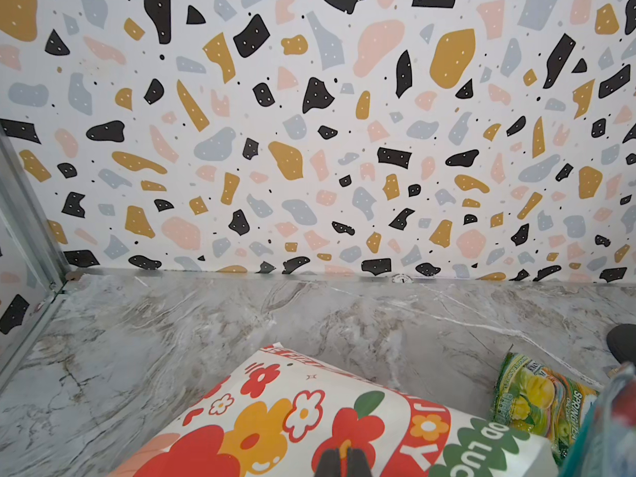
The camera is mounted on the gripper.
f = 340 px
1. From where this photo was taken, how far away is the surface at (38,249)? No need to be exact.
55 cm.
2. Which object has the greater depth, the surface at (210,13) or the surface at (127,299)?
The surface at (127,299).
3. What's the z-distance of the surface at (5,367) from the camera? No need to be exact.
46 cm.
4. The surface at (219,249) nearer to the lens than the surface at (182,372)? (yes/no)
No.
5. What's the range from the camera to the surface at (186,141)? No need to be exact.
50 cm.
